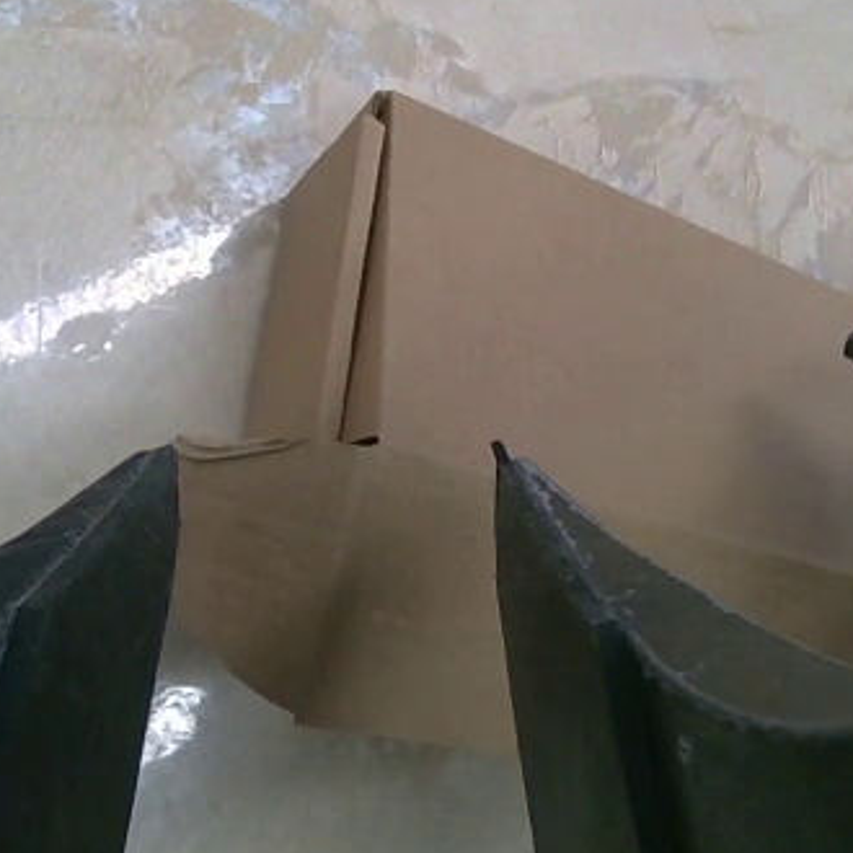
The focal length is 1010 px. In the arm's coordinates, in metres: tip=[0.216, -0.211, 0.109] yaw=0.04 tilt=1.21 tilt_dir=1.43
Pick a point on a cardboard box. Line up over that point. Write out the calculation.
Cardboard box: pixel (471, 293)
Going straight down, the gripper lands at: (217, 515)
Offset right in the picture ≈ 0.047 m
Offset up in the picture ≈ 0.046 m
Picture right, in the arm's axes = (cos(yaw), sin(yaw)) = (cos(0.04), sin(0.04)) = (0.999, 0.040)
Picture up, in the arm's axes = (-sin(yaw), cos(yaw)) = (-0.040, 0.999)
Move = offset right × picture right + offset up × picture up = 0.047 × (0.999, 0.040) + 0.046 × (-0.040, 0.999) = (0.045, 0.048) m
Goal = tip + move = (0.216, -0.211) + (0.045, 0.048) = (0.261, -0.163) m
Length of the move = √(0.045² + 0.048²) = 0.066 m
Lined up before moving (within 0.02 m)? 0.066 ≥ 0.02, so no
